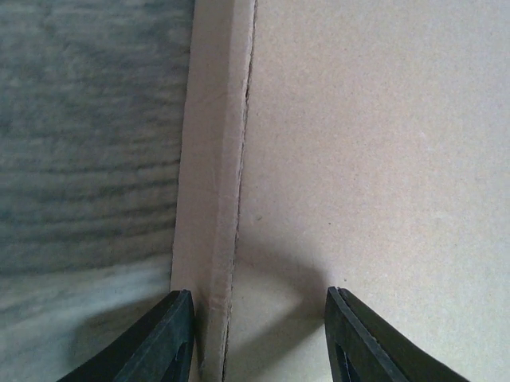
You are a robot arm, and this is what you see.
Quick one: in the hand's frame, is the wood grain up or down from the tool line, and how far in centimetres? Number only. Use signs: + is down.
-6.5

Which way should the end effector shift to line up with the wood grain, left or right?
left

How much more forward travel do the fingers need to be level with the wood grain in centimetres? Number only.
6.1

